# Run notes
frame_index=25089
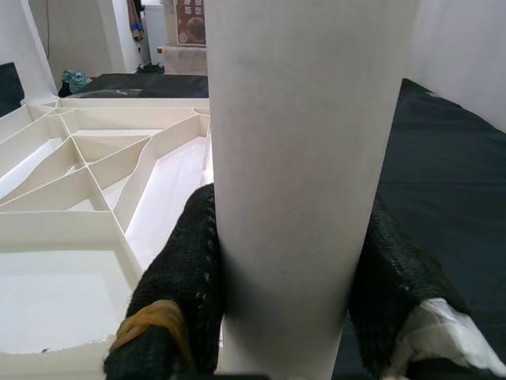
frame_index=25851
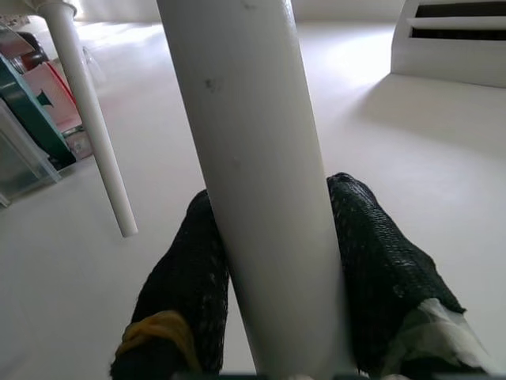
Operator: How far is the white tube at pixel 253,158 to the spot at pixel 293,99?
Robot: 1.4 centimeters
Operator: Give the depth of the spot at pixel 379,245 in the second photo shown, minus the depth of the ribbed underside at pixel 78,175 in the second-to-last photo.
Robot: -24.0 centimeters
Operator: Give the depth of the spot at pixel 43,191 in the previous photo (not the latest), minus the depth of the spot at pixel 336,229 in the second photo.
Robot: 20.6 centimeters
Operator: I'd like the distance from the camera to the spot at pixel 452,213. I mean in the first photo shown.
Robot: 34.5 centimeters
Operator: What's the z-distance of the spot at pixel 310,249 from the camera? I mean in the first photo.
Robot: 5.8 centimeters
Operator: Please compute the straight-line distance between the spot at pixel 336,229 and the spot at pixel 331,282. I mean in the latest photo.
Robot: 1.2 centimeters
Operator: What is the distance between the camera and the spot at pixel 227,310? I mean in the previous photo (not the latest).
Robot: 7.5 centimeters
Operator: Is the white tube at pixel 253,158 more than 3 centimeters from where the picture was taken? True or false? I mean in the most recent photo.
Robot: true
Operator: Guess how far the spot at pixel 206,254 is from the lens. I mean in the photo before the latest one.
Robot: 6.3 centimeters
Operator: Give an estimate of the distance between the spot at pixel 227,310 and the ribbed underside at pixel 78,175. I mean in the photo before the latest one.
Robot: 28.1 centimeters
